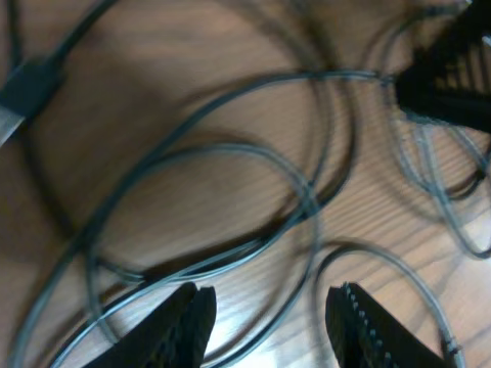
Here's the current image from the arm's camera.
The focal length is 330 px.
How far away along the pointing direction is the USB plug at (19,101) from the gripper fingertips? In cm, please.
7.2

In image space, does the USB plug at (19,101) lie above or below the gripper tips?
above

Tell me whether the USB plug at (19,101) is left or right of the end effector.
left

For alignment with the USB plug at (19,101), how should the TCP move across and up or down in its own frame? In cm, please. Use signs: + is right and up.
(-10.8, 4.2)

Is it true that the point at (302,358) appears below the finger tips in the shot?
yes

